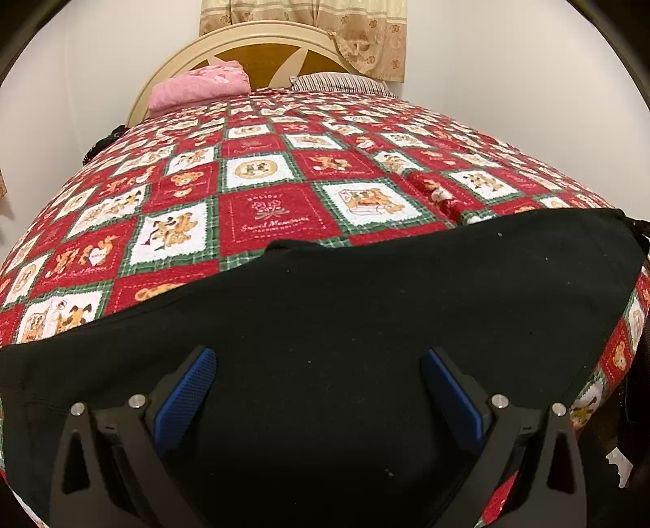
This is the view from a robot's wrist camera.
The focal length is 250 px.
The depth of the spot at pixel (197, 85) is 810 millimetres.
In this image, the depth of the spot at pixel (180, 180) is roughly 241 millimetres.
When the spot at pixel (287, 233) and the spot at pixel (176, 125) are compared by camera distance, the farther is the spot at pixel (176, 125).
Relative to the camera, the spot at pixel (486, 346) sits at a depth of 98 millimetres.
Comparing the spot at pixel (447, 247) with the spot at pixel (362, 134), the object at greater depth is the spot at pixel (362, 134).
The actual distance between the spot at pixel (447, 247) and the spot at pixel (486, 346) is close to 70 millimetres.
